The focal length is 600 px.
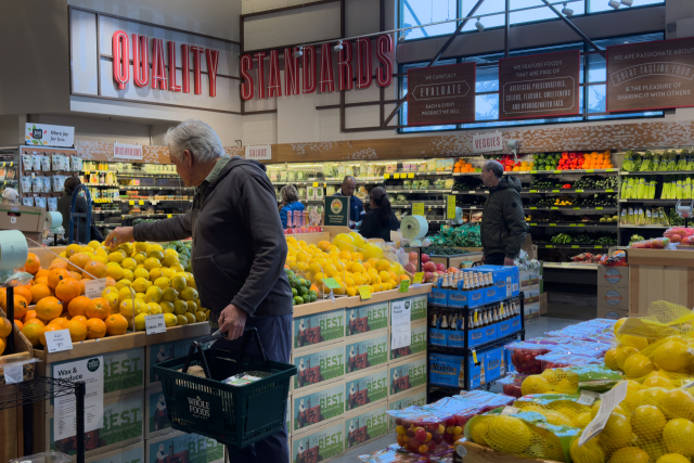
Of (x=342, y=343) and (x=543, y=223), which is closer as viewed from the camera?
(x=342, y=343)

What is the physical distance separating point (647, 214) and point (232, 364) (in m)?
8.42

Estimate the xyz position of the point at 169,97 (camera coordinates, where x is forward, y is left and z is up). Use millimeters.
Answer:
(13172, 3879, 2942)

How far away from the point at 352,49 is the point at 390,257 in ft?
30.4

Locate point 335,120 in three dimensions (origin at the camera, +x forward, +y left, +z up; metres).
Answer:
(13.22, 0.25, 2.43)

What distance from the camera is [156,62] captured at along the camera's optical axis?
1282cm

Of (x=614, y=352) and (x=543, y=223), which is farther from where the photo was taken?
(x=543, y=223)

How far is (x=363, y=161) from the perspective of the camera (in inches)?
494

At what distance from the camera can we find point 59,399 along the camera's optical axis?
8.24 ft

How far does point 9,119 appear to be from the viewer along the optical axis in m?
12.4

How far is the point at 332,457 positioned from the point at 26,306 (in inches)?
78.0

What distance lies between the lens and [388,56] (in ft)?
40.5

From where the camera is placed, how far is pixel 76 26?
11484mm

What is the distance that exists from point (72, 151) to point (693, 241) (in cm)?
983

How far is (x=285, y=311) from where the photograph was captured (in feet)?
8.50

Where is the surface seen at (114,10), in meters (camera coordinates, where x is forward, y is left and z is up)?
(12.15, 4.69, 4.46)

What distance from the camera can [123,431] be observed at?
8.96 ft

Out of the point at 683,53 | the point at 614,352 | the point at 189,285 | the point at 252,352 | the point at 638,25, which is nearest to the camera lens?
the point at 614,352

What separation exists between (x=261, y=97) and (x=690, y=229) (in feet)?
35.9

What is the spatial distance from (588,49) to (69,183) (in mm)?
8617

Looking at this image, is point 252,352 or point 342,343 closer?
point 252,352

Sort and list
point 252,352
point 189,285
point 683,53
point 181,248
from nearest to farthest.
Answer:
point 252,352 → point 189,285 → point 181,248 → point 683,53

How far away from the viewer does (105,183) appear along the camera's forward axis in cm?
1245
